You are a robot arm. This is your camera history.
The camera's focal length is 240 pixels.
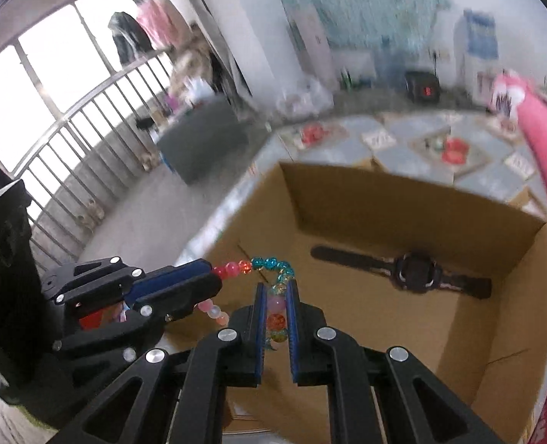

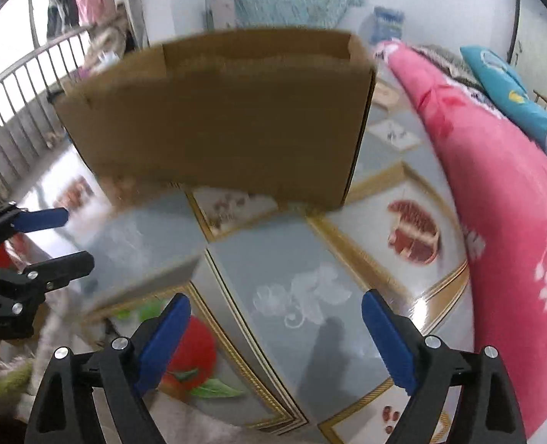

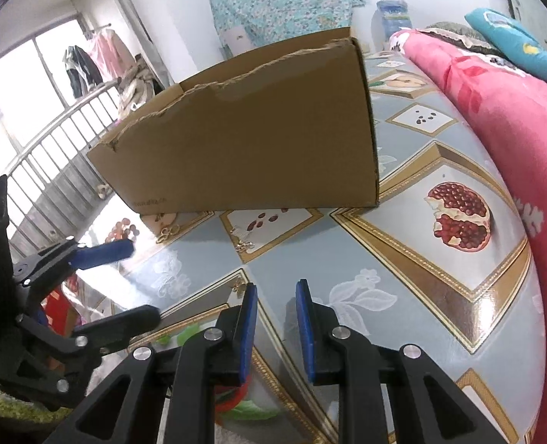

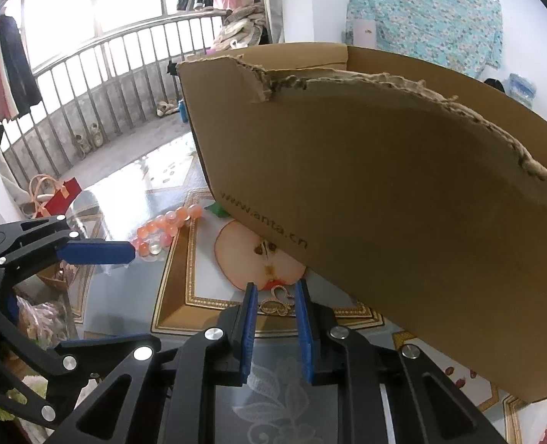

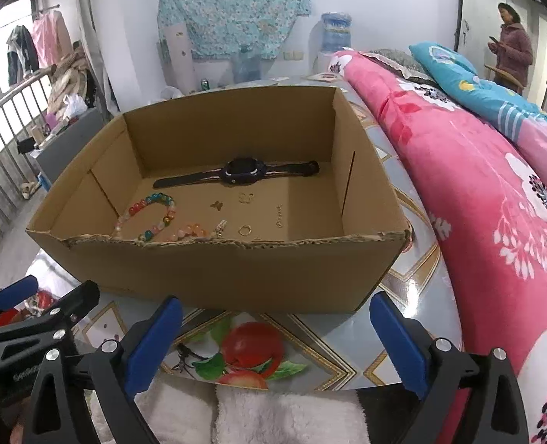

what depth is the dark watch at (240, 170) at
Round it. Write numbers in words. thirty centimetres
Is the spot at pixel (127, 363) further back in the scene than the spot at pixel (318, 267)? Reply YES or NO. NO
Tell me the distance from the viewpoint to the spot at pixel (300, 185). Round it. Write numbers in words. twenty-nine centimetres
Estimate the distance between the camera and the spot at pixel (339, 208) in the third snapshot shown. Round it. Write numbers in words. seventeen centimetres
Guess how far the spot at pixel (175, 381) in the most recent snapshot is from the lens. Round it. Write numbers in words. nineteen centimetres
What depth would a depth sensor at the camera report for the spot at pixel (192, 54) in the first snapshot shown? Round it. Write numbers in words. one hundred fifty centimetres
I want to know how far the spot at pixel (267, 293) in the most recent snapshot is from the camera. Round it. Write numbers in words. fifteen centimetres
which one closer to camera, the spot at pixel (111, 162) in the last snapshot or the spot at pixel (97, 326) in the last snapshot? the spot at pixel (97, 326) in the last snapshot
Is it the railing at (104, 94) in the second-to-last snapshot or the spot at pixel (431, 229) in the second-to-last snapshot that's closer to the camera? the spot at pixel (431, 229) in the second-to-last snapshot
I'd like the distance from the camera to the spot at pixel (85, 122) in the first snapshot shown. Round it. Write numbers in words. one hundred fifty-six centimetres
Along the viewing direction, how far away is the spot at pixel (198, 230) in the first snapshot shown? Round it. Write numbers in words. one hundred twenty-one centimetres
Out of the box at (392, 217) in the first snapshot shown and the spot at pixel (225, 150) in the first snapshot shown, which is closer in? the box at (392, 217) in the first snapshot shown
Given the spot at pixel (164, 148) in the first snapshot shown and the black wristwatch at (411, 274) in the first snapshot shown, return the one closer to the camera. the black wristwatch at (411, 274) in the first snapshot shown
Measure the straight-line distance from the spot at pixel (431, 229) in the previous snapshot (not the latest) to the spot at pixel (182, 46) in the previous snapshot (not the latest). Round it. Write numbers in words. two hundred seventy-four centimetres
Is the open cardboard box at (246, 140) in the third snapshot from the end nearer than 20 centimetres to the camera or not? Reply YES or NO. YES
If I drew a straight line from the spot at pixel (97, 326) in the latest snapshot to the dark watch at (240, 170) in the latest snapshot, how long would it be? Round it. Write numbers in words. twenty-six centimetres
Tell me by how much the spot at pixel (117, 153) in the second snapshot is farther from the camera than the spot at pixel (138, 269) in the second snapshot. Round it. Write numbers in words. three centimetres
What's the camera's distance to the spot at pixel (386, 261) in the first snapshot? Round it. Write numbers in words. twenty-six centimetres
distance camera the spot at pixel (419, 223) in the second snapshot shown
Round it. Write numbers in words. seventeen centimetres
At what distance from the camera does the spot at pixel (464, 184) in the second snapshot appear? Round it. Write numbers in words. twenty-two centimetres
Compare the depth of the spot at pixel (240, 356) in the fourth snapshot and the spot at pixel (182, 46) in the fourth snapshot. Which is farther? the spot at pixel (182, 46) in the fourth snapshot
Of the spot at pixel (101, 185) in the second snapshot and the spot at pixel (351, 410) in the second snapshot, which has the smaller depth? the spot at pixel (351, 410) in the second snapshot
